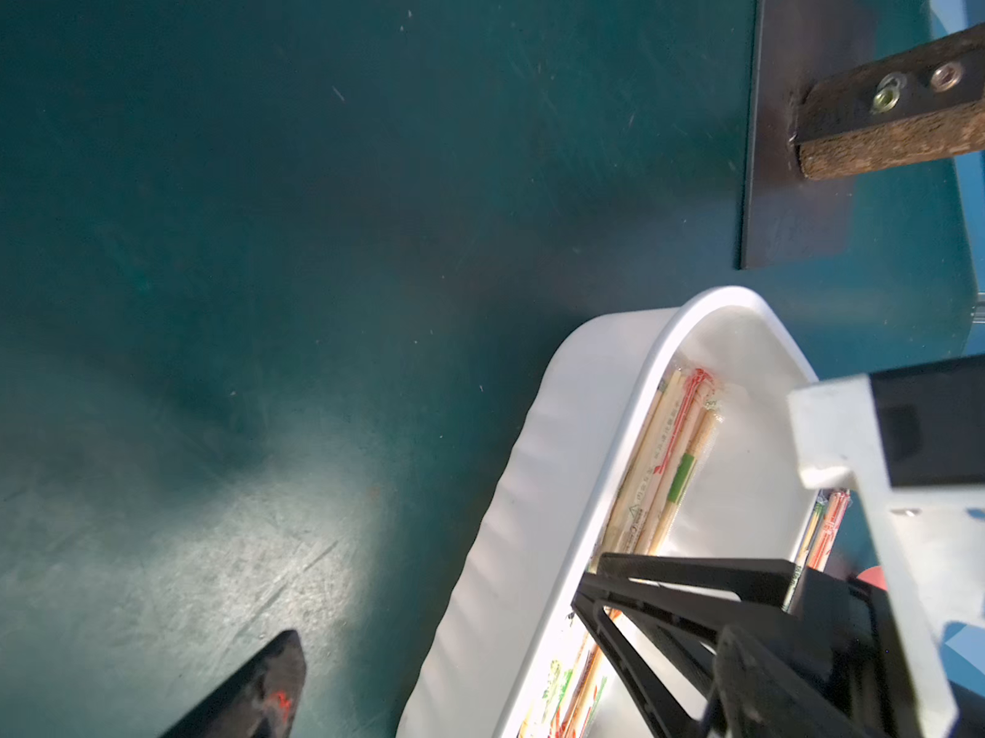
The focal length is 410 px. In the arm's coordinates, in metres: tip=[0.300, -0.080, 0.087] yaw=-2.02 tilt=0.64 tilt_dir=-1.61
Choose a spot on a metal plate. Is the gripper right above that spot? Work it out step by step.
Metal plate: at (816, 37)
Spot straight below the gripper: (402, 492)
Offset right in the image ≈ 0.257 m
Offset up in the image ≈ 0.202 m
Image right, in the arm's axes = (cos(yaw), sin(yaw)) = (cos(-2.02), sin(-2.02)) = (-0.434, -0.901)
Image up, in the arm's axes = (-sin(yaw), cos(yaw)) = (0.901, -0.434)
Move = offset right · image right + offset up · image up = 0.257 · (-0.434, -0.901) + 0.202 · (0.901, -0.434) = (0.070, -0.319) m
New position = tip + move = (0.300, -0.080) + (0.070, -0.319) = (0.370, -0.399) m
Distance to move = √(0.070² + (-0.319)²) = 0.327 m
Lined up (within 0.02 m)? 0.327 ≥ 0.02, so no
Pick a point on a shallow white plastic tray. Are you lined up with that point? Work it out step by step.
Shallow white plastic tray: at (746, 503)
Spot straight below the gripper: (402, 492)
Offset right in the image ≈ 0.178 m
Offset up in the image ≈ -0.040 m
Image right, in the arm's axes = (cos(yaw), sin(yaw)) = (cos(-2.02), sin(-2.02)) = (-0.434, -0.901)
Image up, in the arm's axes = (-sin(yaw), cos(yaw)) = (0.901, -0.434)
Move = offset right · image right + offset up · image up = 0.178 · (-0.434, -0.901) + (-0.040) · (0.901, -0.434) = (-0.113, -0.143) m
New position = tip + move = (0.300, -0.080) + (-0.113, -0.143) = (0.187, -0.223) m
Distance to move = √((-0.113)² + (-0.143)²) = 0.182 m
Lined up (within 0.02 m)? 0.182 ≥ 0.02, so no
